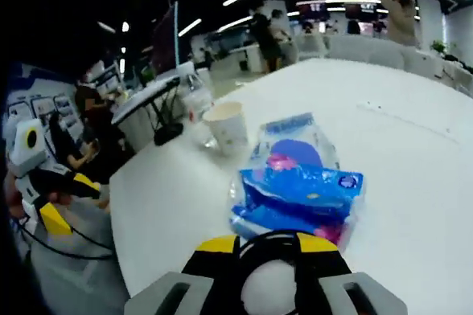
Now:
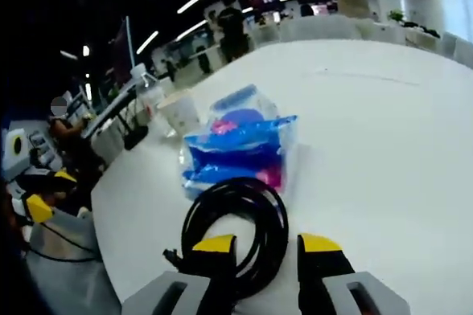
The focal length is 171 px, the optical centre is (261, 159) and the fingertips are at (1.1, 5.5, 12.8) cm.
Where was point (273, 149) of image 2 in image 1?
[342, 215]
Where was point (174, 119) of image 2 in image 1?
[221, 136]
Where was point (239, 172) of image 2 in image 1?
[297, 224]
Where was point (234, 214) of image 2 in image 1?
[282, 261]
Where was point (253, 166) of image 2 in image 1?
[313, 221]
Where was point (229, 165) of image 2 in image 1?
[287, 214]
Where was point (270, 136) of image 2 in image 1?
[342, 204]
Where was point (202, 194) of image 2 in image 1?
[255, 237]
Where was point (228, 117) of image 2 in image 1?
[283, 148]
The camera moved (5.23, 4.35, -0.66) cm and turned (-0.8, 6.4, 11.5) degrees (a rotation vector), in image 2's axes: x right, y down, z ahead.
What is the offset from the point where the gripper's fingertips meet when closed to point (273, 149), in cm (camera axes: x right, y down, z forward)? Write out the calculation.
In image 1: (342, 215)
Lens distortion: too large to triangulate
Depth ~ 15.2 cm
Right of the camera = (x - centre x) * depth / focal length = (273 - 261) * 15.2 / 171 = 1.1 cm
Down from the camera = (y - centre y) * depth / focal length = (149 - 159) * 15.2 / 171 = -0.9 cm
From the fingertips = (right, down, depth) - fingertips = (1.1, -0.9, 15.2) - (1.1, 5.5, 12.8) = (0.0, -6.4, 2.4) cm
Would the fingertips close on that exact spot? no
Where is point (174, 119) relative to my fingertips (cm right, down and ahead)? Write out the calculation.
In image 1: (221, 136)
Lens distortion: too large to triangulate
Depth ~ 26.2 cm
Right of the camera ~ -15.0 cm
Down from the camera ~ -7.0 cm
From the fingertips = (right, down, depth) - fingertips = (-15.0, -7.0, 26.2) - (1.1, 5.5, 12.8) = (-16.1, -12.5, 13.4) cm
Would the fingertips close on that exact spot? no
